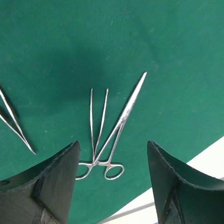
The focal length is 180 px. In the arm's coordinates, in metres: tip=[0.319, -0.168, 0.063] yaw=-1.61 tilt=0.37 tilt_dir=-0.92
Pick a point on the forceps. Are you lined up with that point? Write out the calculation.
Forceps: at (115, 139)
Where the gripper would land: (101, 111)
Gap right in the image ≈ 0.015 m
Gap up in the image ≈ -0.042 m
Image right, in the arm's axes = (cos(yaw), sin(yaw)) = (cos(-1.61), sin(-1.61)) = (-0.039, -0.999)
Image up, in the arm's axes = (-sin(yaw), cos(yaw)) = (0.999, -0.039)
Move = gap right × image right + gap up × image up = 0.015 × (-0.039, -0.999) + (-0.042) × (0.999, -0.039) = (-0.043, -0.013) m
Goal = tip + move = (0.319, -0.168) + (-0.043, -0.013) = (0.276, -0.181) m
Length of the move = √((-0.043)² + (-0.013)²) = 0.045 m
Lined up (within 0.02 m)? 0.045 ≥ 0.02, so no
